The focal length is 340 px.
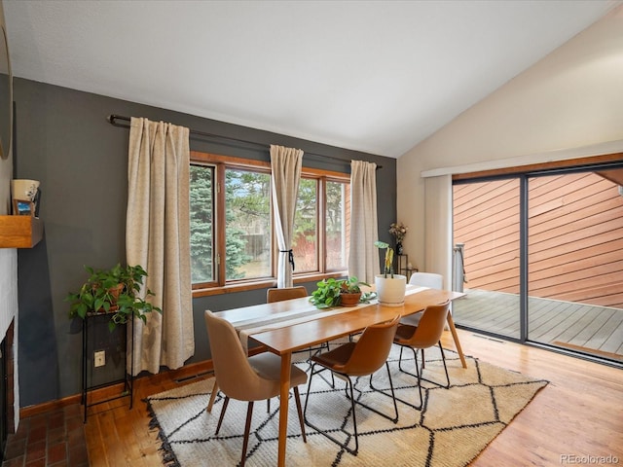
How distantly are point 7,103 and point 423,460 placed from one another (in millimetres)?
3003

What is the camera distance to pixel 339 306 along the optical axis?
8.51 ft

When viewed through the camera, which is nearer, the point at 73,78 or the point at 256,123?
the point at 73,78

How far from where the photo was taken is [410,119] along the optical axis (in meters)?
4.13

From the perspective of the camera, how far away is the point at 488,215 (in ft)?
13.7

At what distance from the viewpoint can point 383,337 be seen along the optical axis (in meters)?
1.97

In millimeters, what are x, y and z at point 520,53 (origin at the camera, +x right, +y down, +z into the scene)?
(2138, -1849, 3451)

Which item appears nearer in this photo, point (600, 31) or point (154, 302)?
point (154, 302)

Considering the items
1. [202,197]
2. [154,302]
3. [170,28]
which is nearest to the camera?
[170,28]

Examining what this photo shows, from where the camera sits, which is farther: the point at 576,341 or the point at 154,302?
the point at 576,341

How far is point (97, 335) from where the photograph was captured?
2.60 metres

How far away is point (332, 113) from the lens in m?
3.61

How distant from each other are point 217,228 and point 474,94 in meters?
3.32

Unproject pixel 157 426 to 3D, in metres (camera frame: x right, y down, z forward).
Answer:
(-1.03, 1.29, 2.25)

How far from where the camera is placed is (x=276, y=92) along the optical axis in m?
3.10

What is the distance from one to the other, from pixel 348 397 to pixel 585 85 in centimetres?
374

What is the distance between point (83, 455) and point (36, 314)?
3.57ft

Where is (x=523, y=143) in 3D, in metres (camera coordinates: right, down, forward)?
(2.35, -1.00, 3.75)

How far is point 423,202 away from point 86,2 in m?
4.06

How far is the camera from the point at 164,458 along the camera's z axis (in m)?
1.94

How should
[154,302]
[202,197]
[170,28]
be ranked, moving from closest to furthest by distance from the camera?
[170,28]
[154,302]
[202,197]

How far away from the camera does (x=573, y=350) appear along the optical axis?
3529 mm

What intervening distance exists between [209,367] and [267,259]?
1.22m
